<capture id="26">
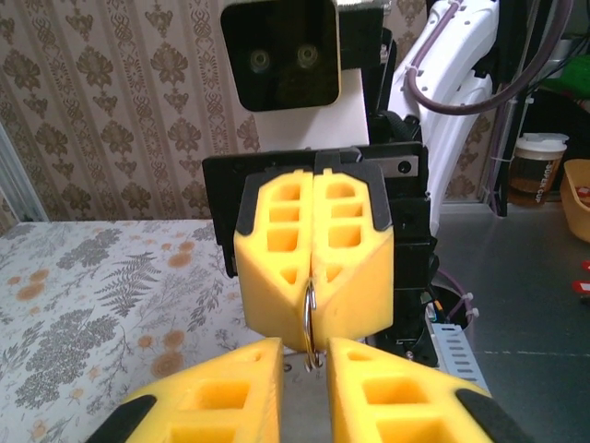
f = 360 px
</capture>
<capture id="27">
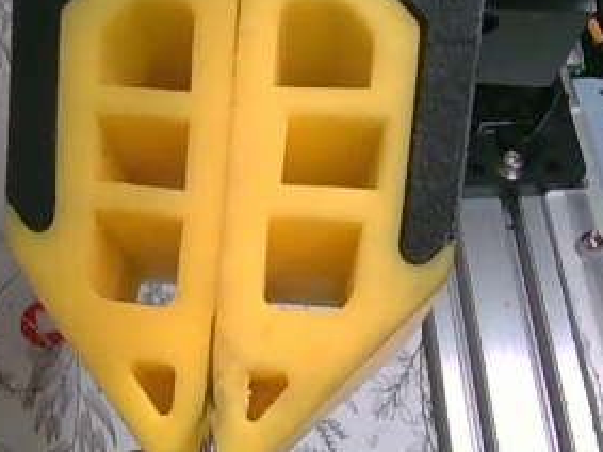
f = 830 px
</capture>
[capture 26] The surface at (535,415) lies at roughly 38.3 cm from the camera.
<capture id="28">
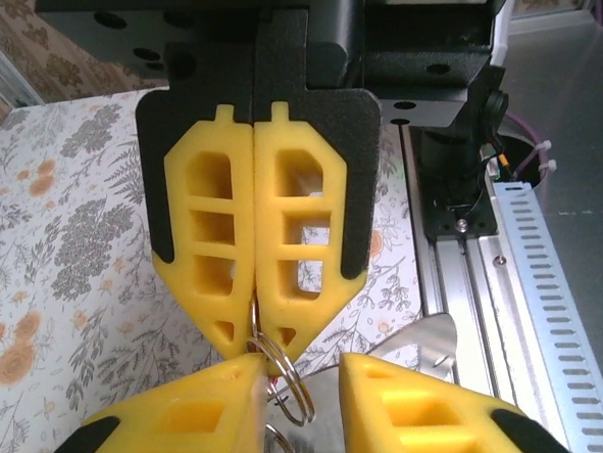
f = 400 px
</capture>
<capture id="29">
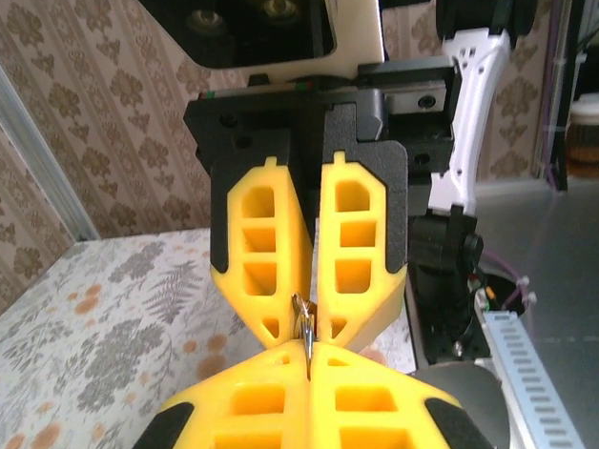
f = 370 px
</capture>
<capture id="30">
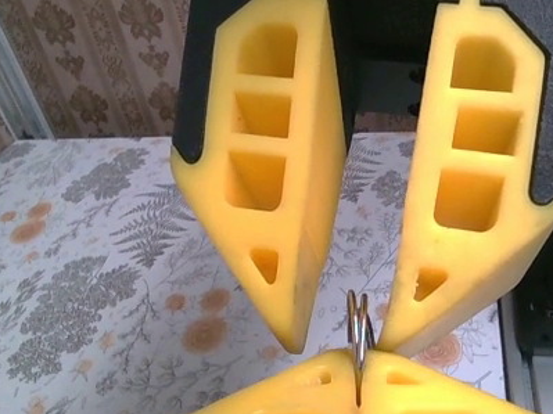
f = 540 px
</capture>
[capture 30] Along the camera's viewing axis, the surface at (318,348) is 45.9 cm out.
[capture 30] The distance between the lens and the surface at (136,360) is 49.1 cm.
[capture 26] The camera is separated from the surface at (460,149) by 42.3 cm.
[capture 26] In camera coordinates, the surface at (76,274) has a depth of 61.3 cm.
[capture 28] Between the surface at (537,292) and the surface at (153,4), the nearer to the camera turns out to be the surface at (153,4).
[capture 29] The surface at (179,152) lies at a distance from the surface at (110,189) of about 20.9 cm.
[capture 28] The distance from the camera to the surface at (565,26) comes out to 58.1 cm.
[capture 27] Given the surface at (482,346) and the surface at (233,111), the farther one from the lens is the surface at (482,346).
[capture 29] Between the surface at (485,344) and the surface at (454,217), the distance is 15.7 cm.
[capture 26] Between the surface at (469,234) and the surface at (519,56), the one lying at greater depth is the surface at (469,234).
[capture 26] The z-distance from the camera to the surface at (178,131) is 71.2 cm.
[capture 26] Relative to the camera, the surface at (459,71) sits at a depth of 35.2 cm.
